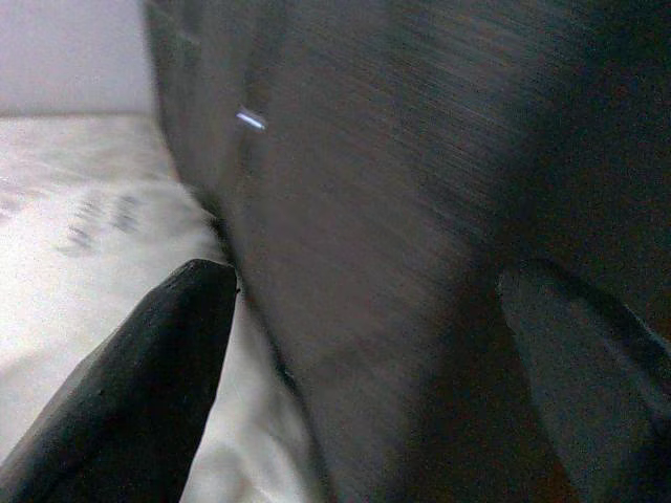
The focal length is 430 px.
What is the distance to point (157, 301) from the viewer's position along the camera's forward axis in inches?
2.87

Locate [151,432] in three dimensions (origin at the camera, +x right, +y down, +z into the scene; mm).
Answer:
(-27, 27, 62)

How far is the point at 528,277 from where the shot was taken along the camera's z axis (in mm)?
91

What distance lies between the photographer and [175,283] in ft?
0.263

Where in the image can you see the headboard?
[376,210]

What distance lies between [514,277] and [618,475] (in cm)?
4.3

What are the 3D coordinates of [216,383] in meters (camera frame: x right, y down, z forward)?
(-0.026, 0.029, 0.093)

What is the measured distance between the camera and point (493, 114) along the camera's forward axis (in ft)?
0.465

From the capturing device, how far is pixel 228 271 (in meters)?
0.099

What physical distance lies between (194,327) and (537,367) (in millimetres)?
68

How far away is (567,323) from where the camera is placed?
75 mm

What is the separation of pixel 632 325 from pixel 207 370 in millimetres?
76

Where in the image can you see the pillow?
(95, 231)

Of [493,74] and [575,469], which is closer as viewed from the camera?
[575,469]

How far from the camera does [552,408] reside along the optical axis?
82 mm

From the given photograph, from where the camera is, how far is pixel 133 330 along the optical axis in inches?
2.62

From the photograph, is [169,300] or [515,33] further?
[515,33]
